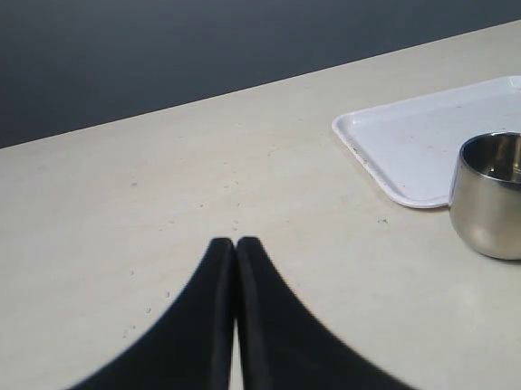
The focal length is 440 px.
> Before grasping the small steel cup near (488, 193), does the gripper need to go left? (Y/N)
N.
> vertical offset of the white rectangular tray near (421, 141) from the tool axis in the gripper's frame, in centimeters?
Go 9 cm down.
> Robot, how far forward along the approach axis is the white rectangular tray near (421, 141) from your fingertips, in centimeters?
38 cm in the pointing direction.
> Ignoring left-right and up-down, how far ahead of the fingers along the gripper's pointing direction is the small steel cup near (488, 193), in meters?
0.19 m forward.
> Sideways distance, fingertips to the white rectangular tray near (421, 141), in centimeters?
Probably 22 cm right.
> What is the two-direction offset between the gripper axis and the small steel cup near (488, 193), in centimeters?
The gripper should go 19 cm right and 7 cm down.
